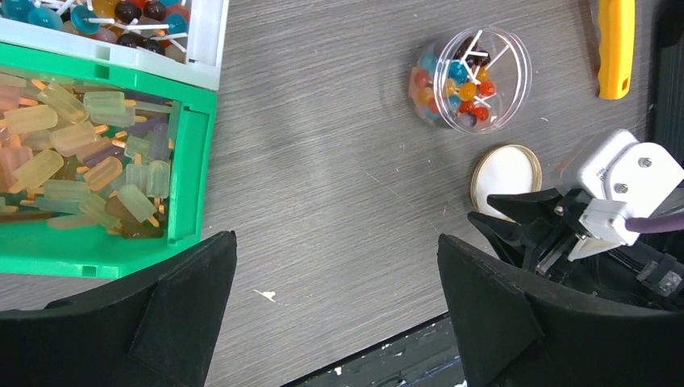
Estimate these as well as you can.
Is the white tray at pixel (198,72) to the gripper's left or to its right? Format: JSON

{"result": "left"}

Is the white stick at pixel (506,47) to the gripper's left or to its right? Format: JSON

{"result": "right"}

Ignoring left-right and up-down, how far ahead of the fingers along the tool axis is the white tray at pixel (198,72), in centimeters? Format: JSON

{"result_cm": 12.2}

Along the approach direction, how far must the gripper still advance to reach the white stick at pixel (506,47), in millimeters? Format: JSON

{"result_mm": 219}

